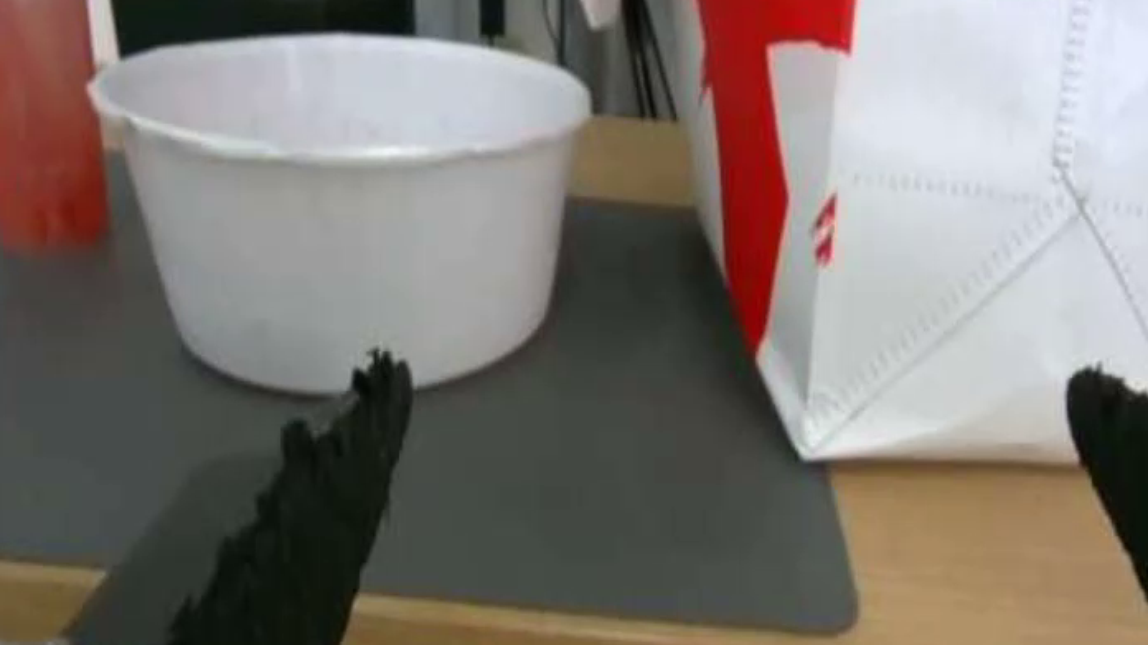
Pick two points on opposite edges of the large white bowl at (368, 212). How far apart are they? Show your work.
True size ≈ 18.1 cm
Opposite edges: (143, 220), (564, 206)
Size in pixels = √((564 - 143)² + (220 - 206)²) = 421 px
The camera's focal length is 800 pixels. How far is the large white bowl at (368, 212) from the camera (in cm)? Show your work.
Depth = focal length · true size / size in pixels = 800 · 18.1 / 421 = 34.4 cm
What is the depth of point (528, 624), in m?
0.265
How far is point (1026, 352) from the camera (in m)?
0.336
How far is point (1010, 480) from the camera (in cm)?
36.0
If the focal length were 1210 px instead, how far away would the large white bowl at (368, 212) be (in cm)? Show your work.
Depth = focal length · true size / size in pixels = 1210 · 18.1 / 421 = 52.0 cm
